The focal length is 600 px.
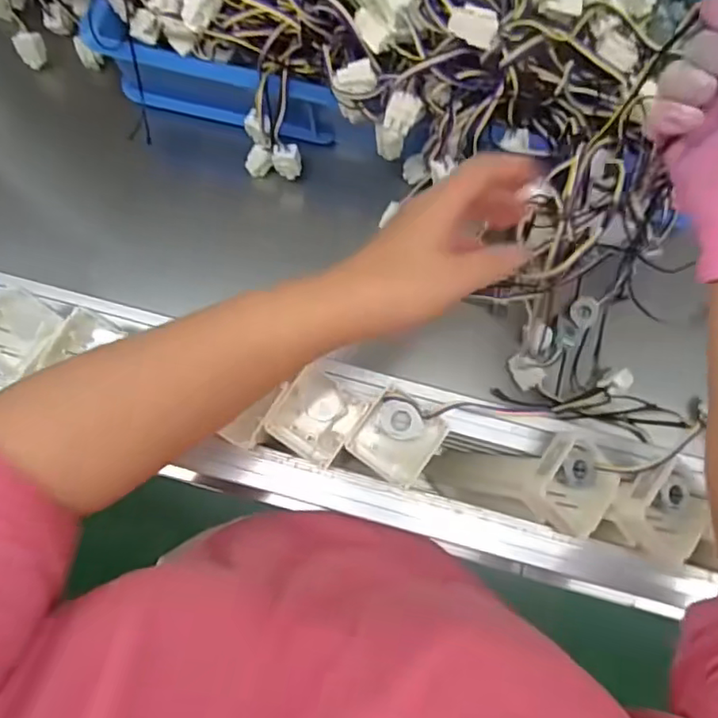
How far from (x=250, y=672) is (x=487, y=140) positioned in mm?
414

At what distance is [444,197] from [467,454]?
0.890ft

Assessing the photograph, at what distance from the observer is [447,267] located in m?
0.29

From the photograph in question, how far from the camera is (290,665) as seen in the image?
0.25m

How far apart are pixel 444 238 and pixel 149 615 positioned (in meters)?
0.21

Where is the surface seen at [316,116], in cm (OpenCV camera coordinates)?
(-4.2, -24.0, 59.6)

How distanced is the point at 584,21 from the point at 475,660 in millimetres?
429

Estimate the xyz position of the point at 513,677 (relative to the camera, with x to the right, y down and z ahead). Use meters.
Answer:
(0.067, 0.138, 0.262)

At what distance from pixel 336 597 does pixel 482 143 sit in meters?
0.36

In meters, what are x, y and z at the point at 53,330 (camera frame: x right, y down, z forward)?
(-0.209, -0.020, 0.413)

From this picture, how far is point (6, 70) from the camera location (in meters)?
0.81

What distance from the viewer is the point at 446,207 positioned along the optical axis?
0.964 feet

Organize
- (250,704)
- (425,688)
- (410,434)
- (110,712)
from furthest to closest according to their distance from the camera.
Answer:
(410,434) → (425,688) → (250,704) → (110,712)

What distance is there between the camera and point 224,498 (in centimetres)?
63.7

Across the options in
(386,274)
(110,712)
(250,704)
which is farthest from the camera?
(386,274)

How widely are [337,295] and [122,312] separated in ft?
0.73

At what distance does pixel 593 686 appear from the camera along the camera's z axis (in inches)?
10.35

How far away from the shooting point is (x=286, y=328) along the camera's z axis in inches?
10.93

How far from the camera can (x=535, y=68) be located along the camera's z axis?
1.486 feet

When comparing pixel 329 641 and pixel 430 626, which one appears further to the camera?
pixel 430 626

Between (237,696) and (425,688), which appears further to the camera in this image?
(425,688)

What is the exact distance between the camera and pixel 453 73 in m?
0.46

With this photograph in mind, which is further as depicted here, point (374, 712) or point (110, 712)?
point (374, 712)
